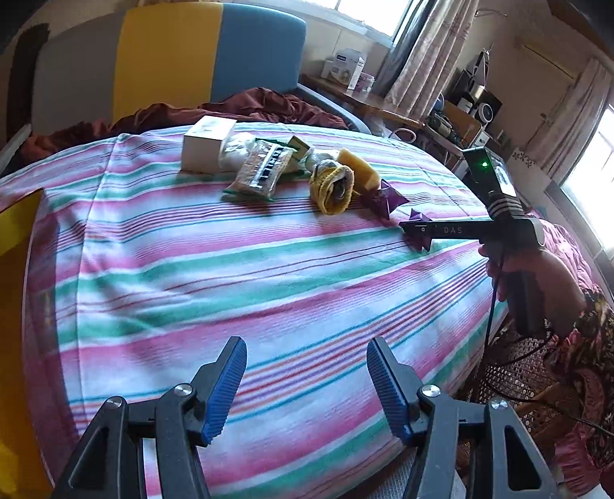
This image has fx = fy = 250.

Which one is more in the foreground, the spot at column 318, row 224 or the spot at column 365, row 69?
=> That would be the spot at column 318, row 224.
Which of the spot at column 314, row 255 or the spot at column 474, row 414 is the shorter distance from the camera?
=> Closer: the spot at column 474, row 414
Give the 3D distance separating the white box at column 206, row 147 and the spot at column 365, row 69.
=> Somewhere around 156.4 centimetres.
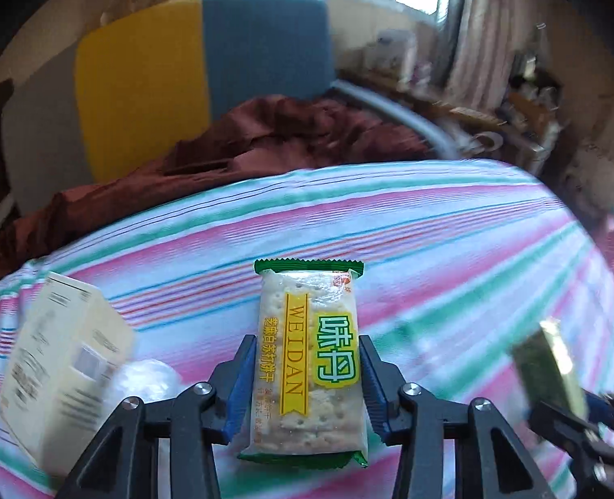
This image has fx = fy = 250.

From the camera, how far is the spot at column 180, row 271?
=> Its depth is about 15.0 centimetres.
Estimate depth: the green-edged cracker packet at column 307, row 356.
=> 9.1 centimetres from the camera.
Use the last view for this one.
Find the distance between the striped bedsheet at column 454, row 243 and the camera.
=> 18.6 centimetres or so.
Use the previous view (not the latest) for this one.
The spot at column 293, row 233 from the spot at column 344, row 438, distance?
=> Roughly 19.7 centimetres in a straight line.
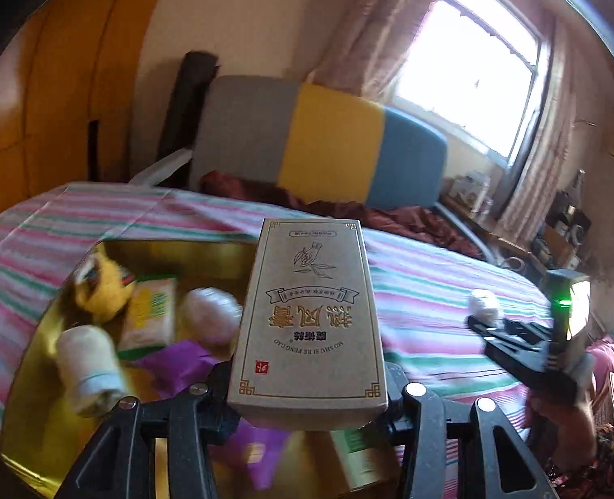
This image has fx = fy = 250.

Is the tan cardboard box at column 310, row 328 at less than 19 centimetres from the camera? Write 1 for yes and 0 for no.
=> 1
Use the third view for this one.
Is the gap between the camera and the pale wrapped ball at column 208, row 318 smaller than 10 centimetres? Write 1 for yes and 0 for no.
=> 0
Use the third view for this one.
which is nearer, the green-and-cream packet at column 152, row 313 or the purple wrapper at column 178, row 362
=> That would be the purple wrapper.
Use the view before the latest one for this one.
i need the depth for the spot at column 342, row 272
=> Approximately 12.1 centimetres.
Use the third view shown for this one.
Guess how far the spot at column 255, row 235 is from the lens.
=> Somewhere near 38.6 centimetres.
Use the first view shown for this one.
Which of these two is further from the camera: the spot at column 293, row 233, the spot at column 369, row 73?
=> Probably the spot at column 369, row 73.
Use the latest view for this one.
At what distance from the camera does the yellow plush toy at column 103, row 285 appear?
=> About 16.6 centimetres from the camera.
